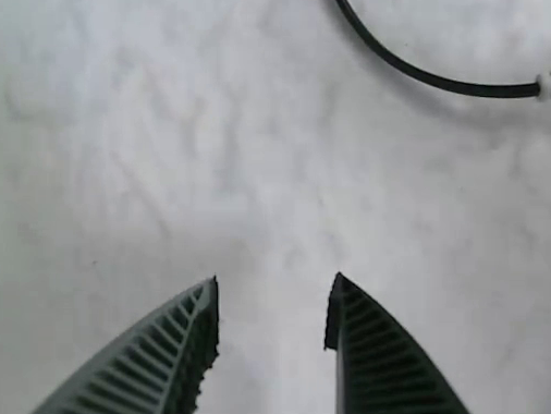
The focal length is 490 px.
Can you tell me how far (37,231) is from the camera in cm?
15.5

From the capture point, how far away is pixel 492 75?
14.8 centimetres

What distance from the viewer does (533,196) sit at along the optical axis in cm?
14.7

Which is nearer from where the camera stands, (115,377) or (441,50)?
(115,377)

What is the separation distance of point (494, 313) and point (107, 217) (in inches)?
4.66

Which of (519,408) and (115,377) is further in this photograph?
(519,408)

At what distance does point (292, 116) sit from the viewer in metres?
0.151

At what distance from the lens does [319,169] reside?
15.0 cm

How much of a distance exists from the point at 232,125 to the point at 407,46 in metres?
0.057

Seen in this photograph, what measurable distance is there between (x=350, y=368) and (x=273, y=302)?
0.188 ft

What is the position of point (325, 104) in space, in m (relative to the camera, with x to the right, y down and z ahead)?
(0.015, -0.031, 0.150)

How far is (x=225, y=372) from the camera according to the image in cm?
15.0

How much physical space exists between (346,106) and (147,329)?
0.087 metres

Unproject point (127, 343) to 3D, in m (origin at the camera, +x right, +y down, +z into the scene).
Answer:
(-0.030, 0.027, 0.098)

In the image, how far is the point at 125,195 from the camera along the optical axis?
153 mm

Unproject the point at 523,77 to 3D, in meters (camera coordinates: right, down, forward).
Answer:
(0.070, -0.037, 0.147)

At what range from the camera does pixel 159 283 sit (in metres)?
0.152

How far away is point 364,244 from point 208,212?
4.8 cm

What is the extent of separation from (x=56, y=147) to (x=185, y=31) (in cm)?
5.6

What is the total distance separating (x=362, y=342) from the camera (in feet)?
0.334
